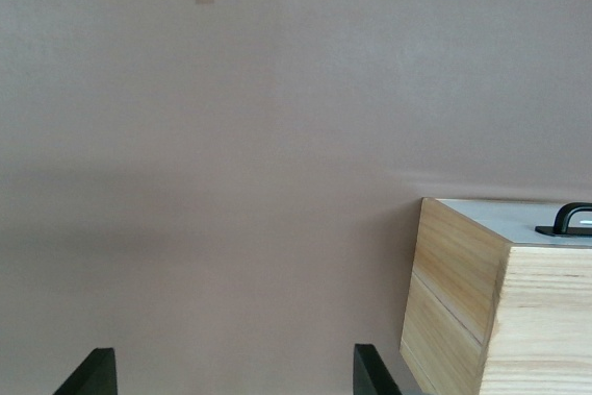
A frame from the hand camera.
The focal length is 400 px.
> Does the end effector need a leftward or rightward shift to align with the box seen at (495, 342)?
(A) right (B) left
A
> move needed by the fingertips to reach the handle seen at (561, 227), gripper frame
(A) right 325 mm, up 12 mm and forward 260 mm (B) left 325 mm, up 12 mm and forward 260 mm
A
